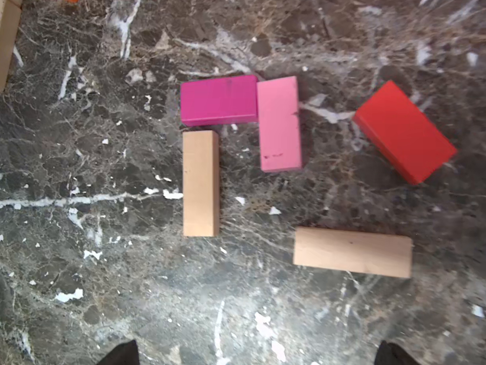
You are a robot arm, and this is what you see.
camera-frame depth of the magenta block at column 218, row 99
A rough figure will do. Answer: About 20cm.
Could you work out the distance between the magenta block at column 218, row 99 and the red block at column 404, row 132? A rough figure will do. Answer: About 13cm.
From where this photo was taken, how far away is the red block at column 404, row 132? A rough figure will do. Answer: About 17cm.
